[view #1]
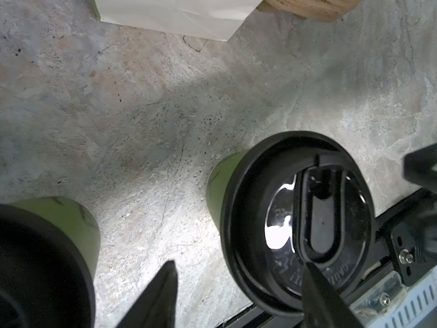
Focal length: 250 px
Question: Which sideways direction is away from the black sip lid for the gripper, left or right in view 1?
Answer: left

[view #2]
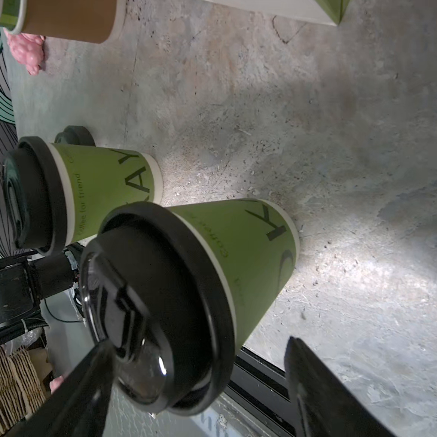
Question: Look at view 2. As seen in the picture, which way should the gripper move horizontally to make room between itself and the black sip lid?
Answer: right

